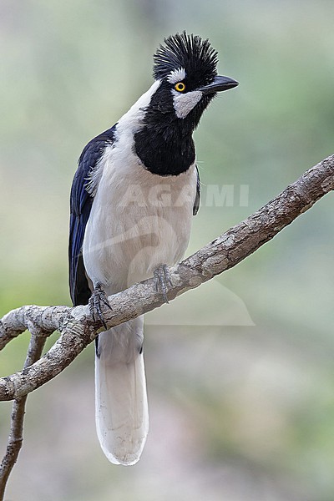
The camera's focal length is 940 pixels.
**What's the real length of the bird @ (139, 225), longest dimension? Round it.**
About 34cm.

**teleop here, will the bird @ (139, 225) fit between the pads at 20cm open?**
yes

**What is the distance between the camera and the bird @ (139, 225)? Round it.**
Roughly 74cm from the viewpoint.

